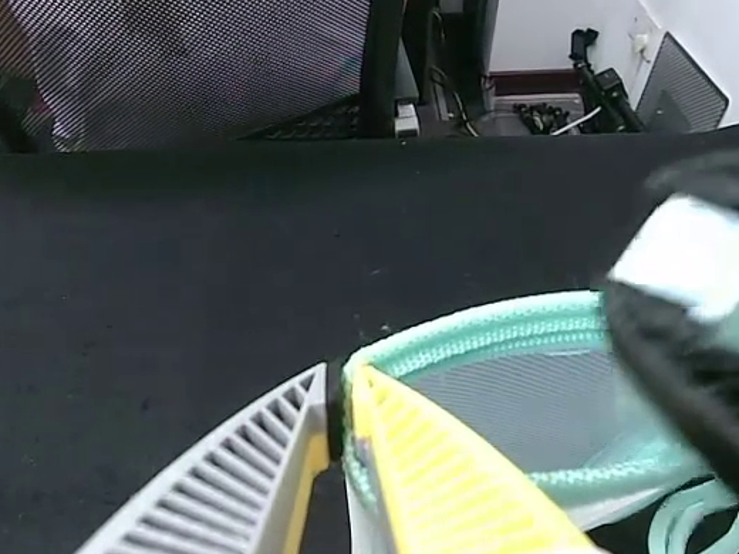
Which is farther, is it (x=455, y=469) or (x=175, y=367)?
(x=175, y=367)

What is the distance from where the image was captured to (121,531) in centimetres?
9.1

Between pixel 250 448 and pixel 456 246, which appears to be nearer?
pixel 250 448

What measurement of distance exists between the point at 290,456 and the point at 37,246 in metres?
0.375

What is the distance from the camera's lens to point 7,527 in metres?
0.309

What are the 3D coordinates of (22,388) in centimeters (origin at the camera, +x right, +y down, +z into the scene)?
(-19.0, 6.1, 35.6)

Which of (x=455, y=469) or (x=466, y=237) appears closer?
(x=455, y=469)

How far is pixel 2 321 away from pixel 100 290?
0.059 m

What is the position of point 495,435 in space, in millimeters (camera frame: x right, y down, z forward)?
(34, 43, 174)

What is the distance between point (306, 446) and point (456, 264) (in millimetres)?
270

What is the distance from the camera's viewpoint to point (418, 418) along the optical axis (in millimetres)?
119

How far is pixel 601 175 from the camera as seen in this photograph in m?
0.409

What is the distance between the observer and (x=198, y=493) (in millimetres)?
98

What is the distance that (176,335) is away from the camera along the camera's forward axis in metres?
0.363

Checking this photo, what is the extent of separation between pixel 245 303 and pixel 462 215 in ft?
0.474

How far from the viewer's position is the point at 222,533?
9.0 cm

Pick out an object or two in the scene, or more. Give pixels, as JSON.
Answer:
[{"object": "teal mesh pouch", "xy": [527, 404]}]

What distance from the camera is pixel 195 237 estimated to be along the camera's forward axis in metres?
0.408
